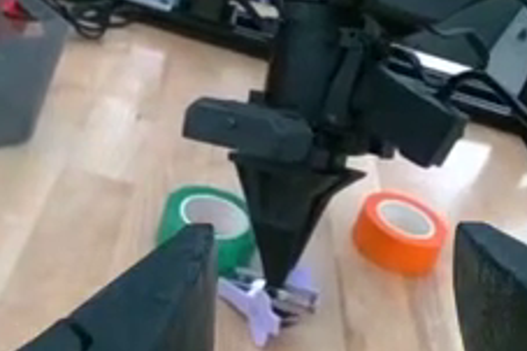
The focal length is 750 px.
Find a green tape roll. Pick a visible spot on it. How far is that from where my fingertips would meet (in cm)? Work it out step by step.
Where the fingertips would meet: pixel (331, 248), depth ~ 11.0 cm
Green tape roll: pixel (200, 205), depth ~ 46.2 cm
Ahead = object depth - fingertip depth = 46.2 - 11.0 = 35.2 cm
Right of the fingertips ~ -4.7 cm
Down from the fingertips ~ 3.5 cm
Total distance = sqrt(ahead**2 + right**2 + down**2) = sqrt(35.2**2 + (-4.7)**2 + 3.5**2) = 35.7 cm
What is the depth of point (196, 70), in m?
0.686
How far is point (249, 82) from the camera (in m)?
0.703
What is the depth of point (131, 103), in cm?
59.5
